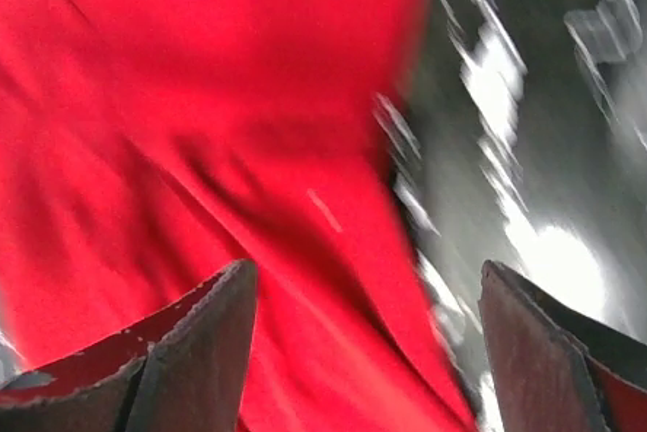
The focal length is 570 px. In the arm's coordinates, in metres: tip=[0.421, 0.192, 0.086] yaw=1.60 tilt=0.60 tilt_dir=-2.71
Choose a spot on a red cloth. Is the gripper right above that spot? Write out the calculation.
Red cloth: pixel (153, 37)
Where the gripper would land: (418, 191)
Gap right in the picture ≈ -0.102 m
Gap up in the picture ≈ 0.056 m
Picture right, in the arm's axes = (cos(yaw), sin(yaw)) = (cos(1.60), sin(1.60)) = (-0.029, 1.000)
Picture up, in the arm's axes = (-sin(yaw), cos(yaw)) = (-1.000, -0.029)
Move = gap right × picture right + gap up × picture up = -0.102 × (-0.029, 1.000) + 0.056 × (-1.000, -0.029) = (-0.053, -0.104) m
Target = tip + move = (0.421, 0.192) + (-0.053, -0.104) = (0.368, 0.088) m
Distance to move = √((-0.053)² + (-0.104)²) = 0.117 m
Lined up (within 0.02 m)? 0.117 ≥ 0.02, so no
